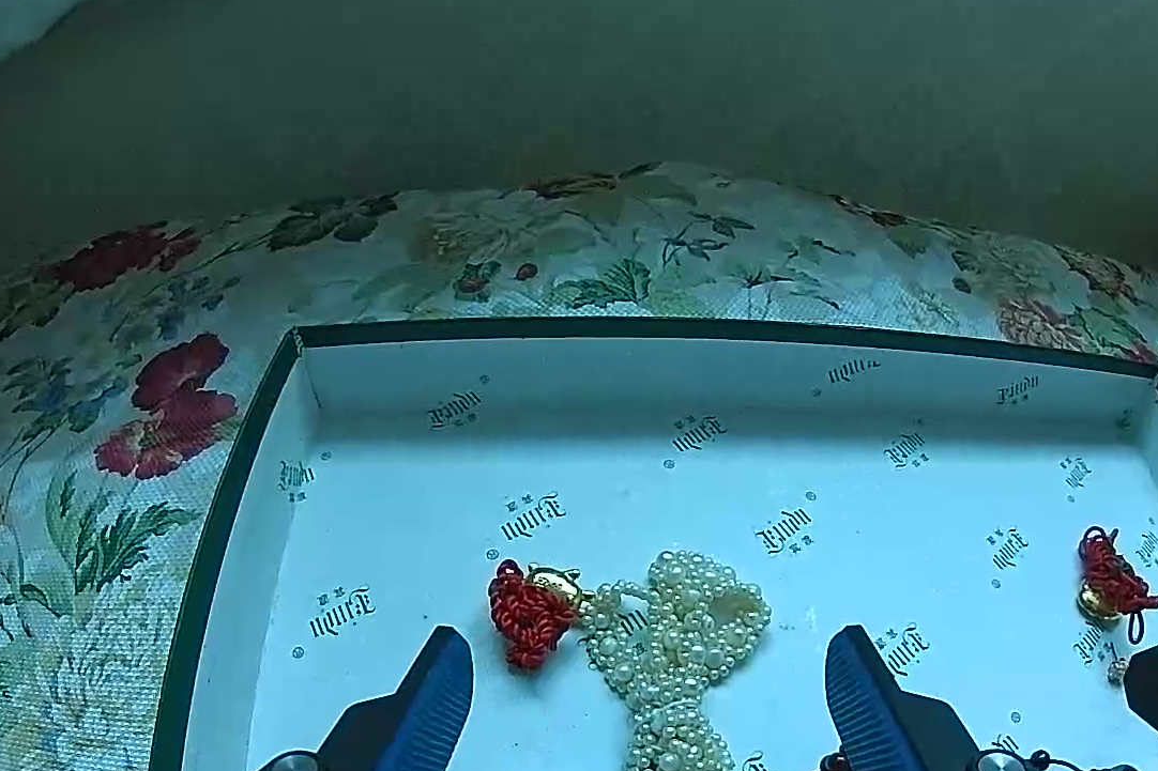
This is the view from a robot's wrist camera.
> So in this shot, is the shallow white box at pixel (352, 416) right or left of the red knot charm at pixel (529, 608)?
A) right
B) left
B
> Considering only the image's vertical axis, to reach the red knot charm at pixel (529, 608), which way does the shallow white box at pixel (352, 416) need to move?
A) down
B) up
A
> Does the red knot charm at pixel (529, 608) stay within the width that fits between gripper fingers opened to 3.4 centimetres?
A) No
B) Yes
B
